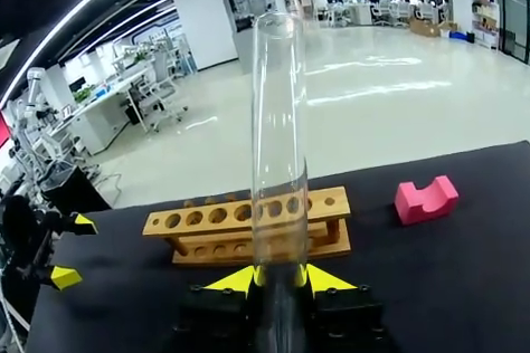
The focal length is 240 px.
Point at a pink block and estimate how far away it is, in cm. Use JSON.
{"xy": [432, 201], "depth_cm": 27.1}
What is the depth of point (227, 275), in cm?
27.8
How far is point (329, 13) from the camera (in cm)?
497.1
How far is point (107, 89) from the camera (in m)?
2.766
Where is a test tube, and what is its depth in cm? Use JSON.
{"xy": [277, 77], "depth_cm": 9.4}
